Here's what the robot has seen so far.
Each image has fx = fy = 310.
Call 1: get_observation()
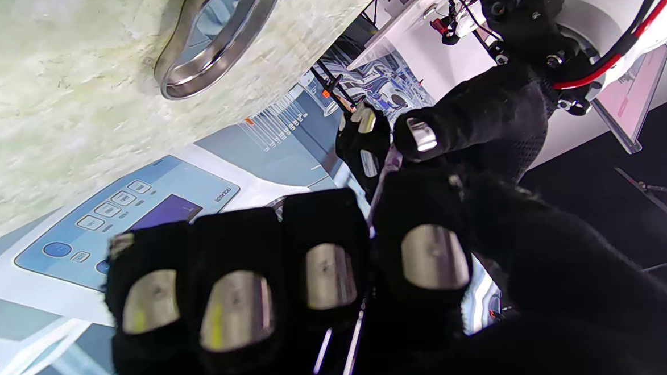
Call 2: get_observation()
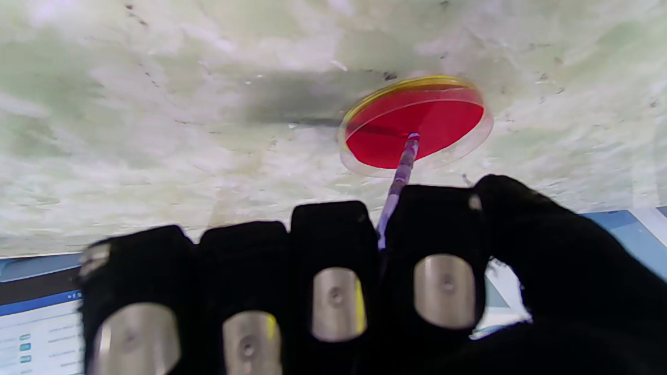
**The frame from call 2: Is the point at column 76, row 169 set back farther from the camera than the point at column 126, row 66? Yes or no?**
yes

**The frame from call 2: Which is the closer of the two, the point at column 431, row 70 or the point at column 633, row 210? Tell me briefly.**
The point at column 431, row 70, I think.

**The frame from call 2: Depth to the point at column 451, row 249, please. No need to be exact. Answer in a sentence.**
The camera is 6 centimeters from the point at column 451, row 249.

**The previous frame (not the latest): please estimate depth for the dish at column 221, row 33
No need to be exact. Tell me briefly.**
Estimated at 38 centimeters.

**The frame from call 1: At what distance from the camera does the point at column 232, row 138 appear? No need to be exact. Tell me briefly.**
Estimated at 82 centimeters.

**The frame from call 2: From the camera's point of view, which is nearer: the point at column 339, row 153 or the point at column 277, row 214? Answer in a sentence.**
The point at column 339, row 153 is nearer the lens.

